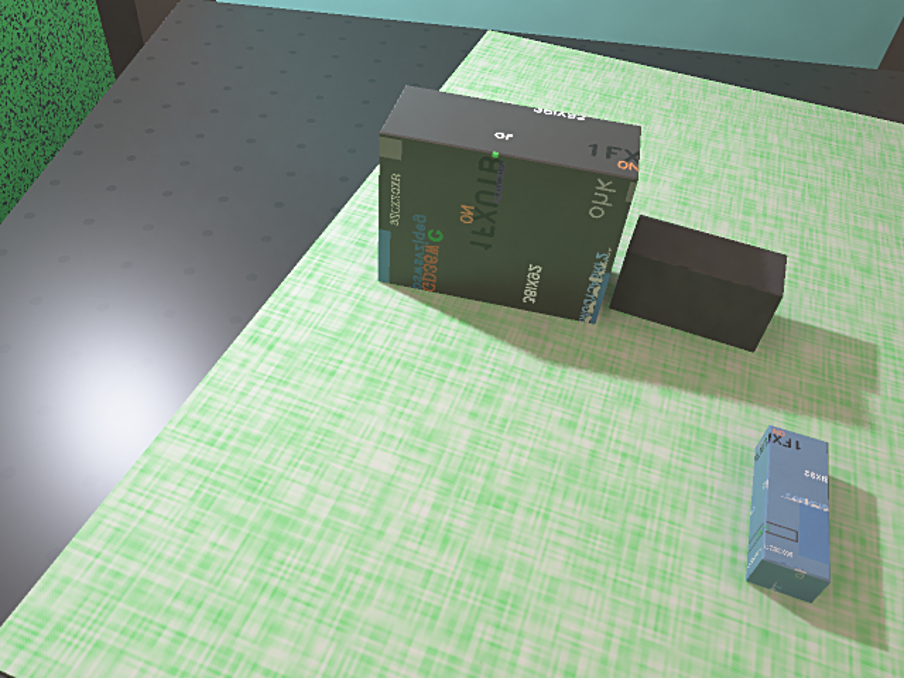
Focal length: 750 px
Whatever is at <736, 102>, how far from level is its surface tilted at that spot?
0°.
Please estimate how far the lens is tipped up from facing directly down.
45°.
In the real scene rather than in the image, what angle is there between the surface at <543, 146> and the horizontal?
0°.
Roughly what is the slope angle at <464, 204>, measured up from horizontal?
90°.
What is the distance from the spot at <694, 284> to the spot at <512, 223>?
0.107 m.
